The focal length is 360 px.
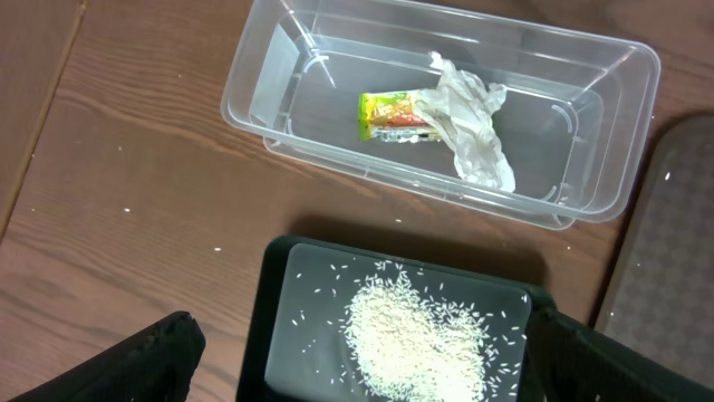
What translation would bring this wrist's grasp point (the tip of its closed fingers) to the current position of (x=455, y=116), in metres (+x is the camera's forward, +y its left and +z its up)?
(0.226, -0.086, 0.109)

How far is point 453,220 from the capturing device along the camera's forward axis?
36.6cm

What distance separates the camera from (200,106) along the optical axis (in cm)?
43.1

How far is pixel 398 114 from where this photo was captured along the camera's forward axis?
35.4 centimetres

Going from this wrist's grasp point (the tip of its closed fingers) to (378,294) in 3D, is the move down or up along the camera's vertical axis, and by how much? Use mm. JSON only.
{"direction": "down", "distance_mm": 61}

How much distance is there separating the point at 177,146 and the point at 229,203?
9.9 cm

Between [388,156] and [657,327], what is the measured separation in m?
0.293

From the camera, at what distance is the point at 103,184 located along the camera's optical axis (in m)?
0.447

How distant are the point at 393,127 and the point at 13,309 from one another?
0.525 m

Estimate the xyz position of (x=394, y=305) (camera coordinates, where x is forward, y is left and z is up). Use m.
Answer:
(0.364, -0.035, -0.105)

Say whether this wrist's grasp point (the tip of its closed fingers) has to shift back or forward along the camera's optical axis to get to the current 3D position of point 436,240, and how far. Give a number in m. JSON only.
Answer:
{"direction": "forward", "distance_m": 0.272}

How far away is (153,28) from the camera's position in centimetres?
45.5

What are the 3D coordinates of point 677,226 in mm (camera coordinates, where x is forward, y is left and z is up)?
(327, -291, -23)

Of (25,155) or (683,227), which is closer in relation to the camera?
(683,227)

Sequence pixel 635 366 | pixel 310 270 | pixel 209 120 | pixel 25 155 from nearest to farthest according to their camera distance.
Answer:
pixel 635 366, pixel 310 270, pixel 209 120, pixel 25 155

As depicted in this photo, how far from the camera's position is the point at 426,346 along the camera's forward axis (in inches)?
13.99

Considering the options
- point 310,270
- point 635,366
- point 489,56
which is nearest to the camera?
point 635,366

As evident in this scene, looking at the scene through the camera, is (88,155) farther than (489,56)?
Yes

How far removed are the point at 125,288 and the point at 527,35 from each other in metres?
0.495

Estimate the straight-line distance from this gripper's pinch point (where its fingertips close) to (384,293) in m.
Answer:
0.280

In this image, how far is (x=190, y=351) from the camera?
0.092 m

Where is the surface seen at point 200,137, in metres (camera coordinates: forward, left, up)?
(0.428, 0.189, 0.075)

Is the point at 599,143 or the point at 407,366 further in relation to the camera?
the point at 407,366

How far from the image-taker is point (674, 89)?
34.1cm

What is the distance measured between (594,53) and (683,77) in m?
0.143

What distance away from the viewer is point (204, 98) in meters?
0.431

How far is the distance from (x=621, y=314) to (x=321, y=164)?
1.058 feet
